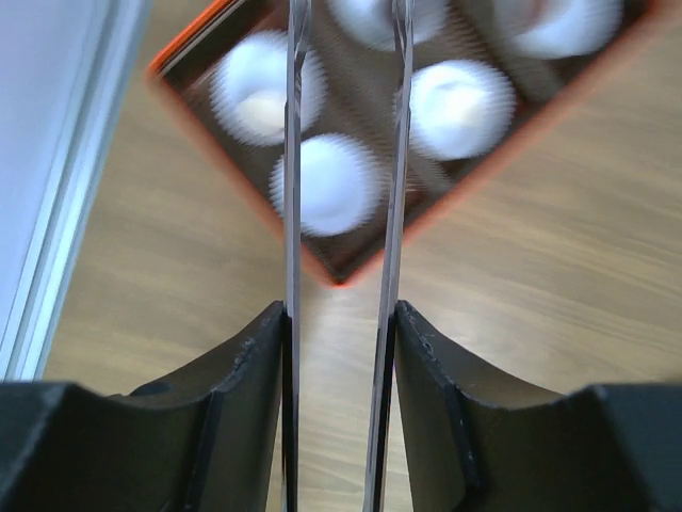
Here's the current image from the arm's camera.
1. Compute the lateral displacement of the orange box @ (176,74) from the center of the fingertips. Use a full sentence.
The left/right gap between the gripper fingers and the orange box @ (176,74) measures 11.3 cm to the left.
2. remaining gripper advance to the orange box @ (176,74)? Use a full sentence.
Only counting the approach direction, the orange box @ (176,74) is forward of the fingertip plane by 19.8 cm.
